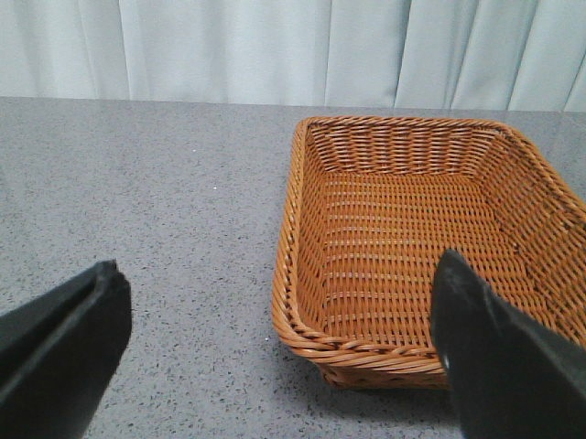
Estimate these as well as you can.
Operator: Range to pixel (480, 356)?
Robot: 3.3 in
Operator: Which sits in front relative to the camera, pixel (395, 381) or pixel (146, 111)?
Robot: pixel (395, 381)
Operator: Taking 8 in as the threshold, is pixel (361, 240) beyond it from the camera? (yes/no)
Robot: yes
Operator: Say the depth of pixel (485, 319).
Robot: 3.3 in
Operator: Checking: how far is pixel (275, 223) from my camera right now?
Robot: 17.5 in
